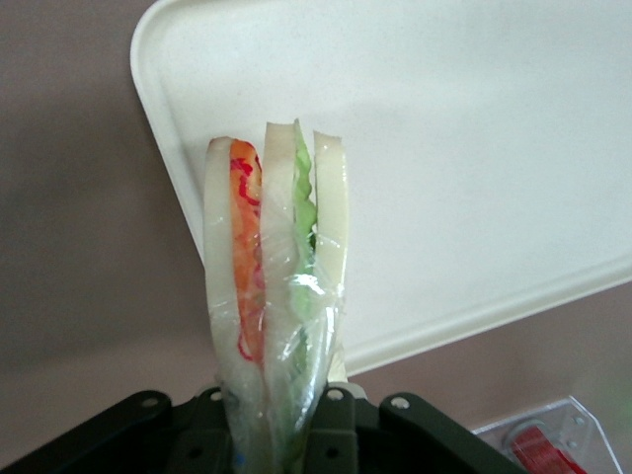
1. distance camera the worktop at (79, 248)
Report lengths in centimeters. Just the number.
22.5
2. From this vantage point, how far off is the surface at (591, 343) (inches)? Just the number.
15.2
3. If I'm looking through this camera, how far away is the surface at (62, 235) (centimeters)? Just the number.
21.9
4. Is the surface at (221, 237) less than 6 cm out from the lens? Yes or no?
no
